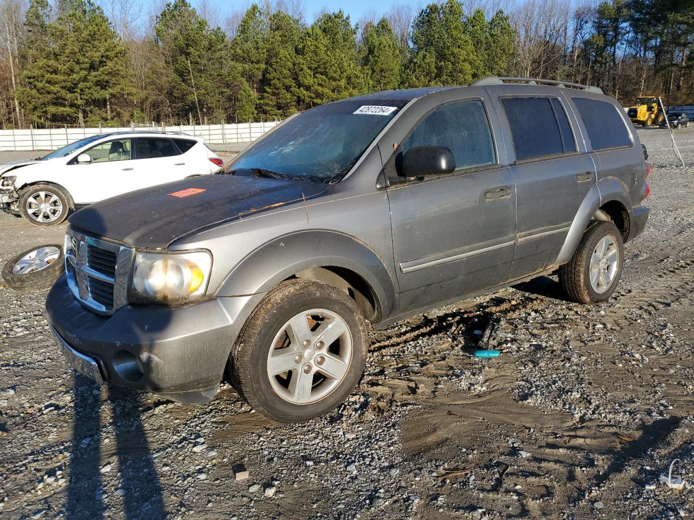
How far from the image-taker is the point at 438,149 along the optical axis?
3490mm

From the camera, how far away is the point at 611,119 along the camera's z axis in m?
5.36

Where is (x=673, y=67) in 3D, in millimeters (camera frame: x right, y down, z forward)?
(34532, -20376, 60250)

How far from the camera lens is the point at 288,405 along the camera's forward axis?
10.4 feet

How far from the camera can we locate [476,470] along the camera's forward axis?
2822 millimetres

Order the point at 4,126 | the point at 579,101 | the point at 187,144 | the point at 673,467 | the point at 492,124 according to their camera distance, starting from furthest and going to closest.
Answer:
1. the point at 4,126
2. the point at 187,144
3. the point at 579,101
4. the point at 492,124
5. the point at 673,467

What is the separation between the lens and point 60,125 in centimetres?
4806

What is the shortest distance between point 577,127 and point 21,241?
8.11 m

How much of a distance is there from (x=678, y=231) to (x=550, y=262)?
190 inches

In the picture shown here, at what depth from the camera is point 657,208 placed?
33.4ft

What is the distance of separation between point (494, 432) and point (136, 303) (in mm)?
2046

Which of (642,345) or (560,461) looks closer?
(560,461)

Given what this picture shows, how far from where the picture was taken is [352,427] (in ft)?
10.7

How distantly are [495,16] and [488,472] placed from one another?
2747 inches

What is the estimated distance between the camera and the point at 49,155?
1116cm

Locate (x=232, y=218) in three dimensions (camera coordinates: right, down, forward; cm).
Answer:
(-62, -22, 306)

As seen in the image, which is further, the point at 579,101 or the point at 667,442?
the point at 579,101

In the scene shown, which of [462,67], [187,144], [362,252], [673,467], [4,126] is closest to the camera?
[673,467]

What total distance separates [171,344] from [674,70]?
7366 centimetres

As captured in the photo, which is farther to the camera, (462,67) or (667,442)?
(462,67)

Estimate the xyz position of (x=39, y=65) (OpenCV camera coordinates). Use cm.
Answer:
(-2428, -1537, 4506)

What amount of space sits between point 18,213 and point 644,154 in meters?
10.5

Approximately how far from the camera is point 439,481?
9.01ft
